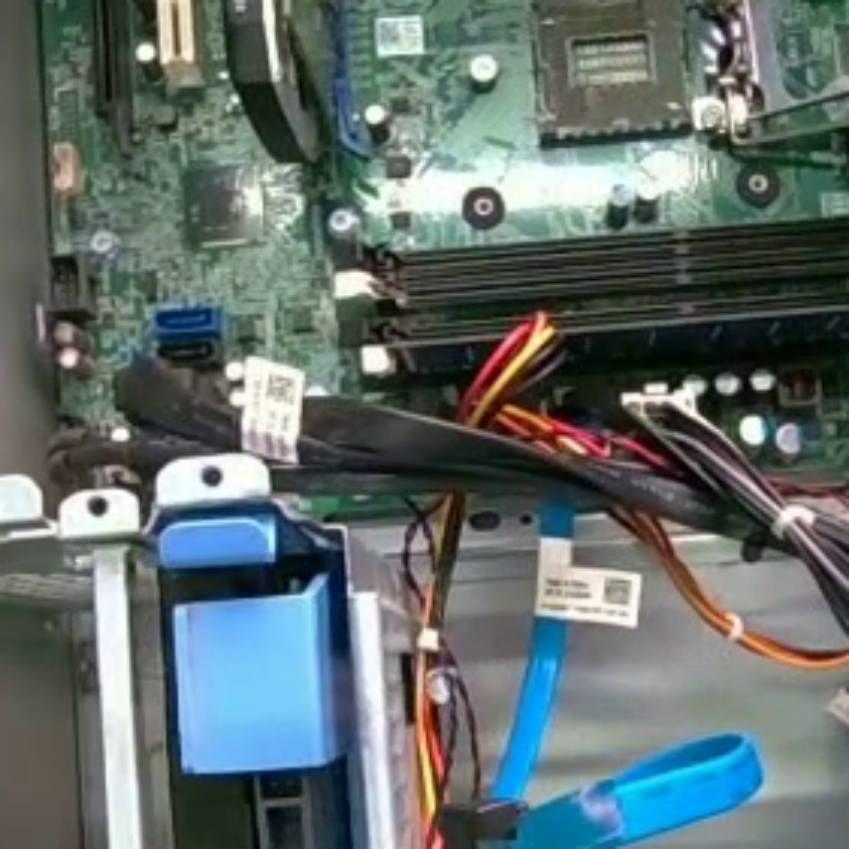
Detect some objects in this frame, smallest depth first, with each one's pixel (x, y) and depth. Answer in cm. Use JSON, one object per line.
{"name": "blue plastic latch", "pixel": [222, 539], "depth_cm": 17.8}
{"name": "blue plastic latch", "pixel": [255, 678], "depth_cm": 18.1}
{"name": "silver metal bracket", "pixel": [89, 515], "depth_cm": 18.1}
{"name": "silver metal bracket", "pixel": [225, 478], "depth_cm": 18.1}
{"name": "black cable bundle", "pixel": [358, 439], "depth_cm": 25.1}

